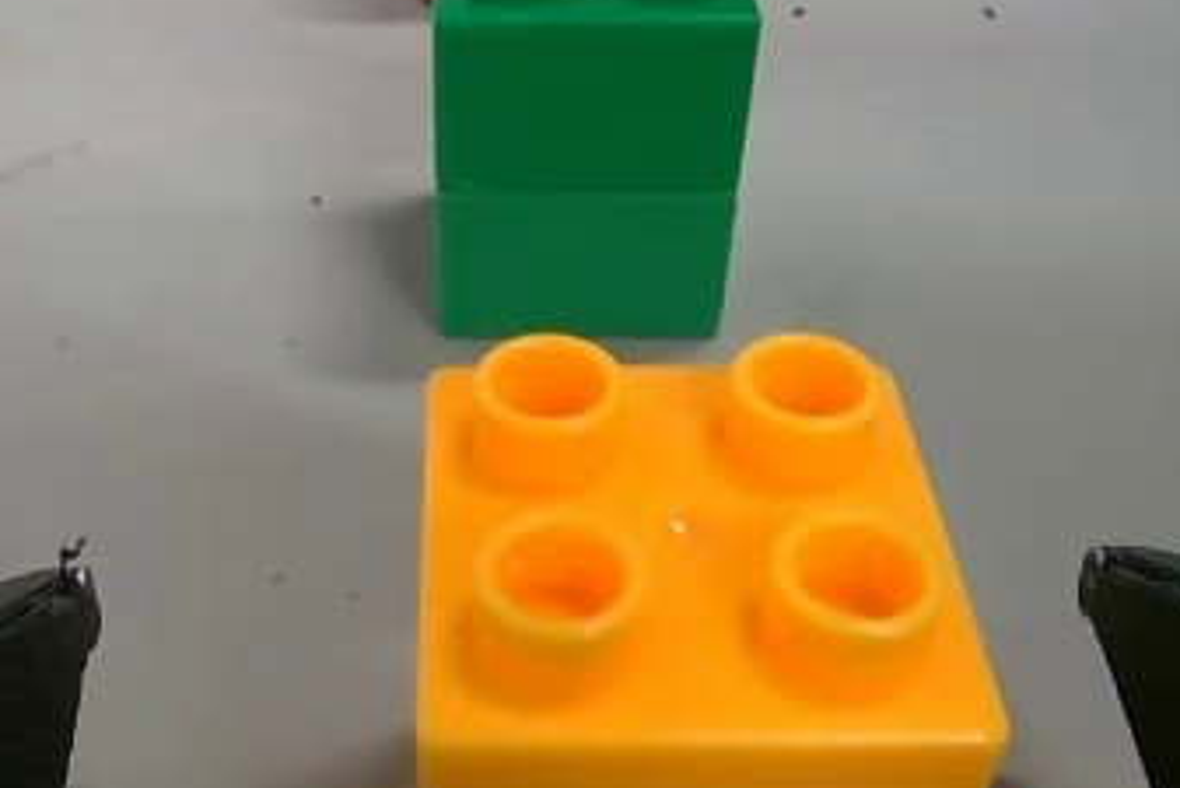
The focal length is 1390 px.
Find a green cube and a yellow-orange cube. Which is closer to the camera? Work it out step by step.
Green cube: pixel (593, 15), depth ≈ 13.0 cm
Yellow-orange cube: pixel (719, 726), depth ≈ 7.2 cm
Depths: 7.2 < 13.0
Closer to the camera: yellow-orange cube
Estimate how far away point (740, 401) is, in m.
0.085
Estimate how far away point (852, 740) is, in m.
0.071
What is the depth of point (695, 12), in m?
0.131
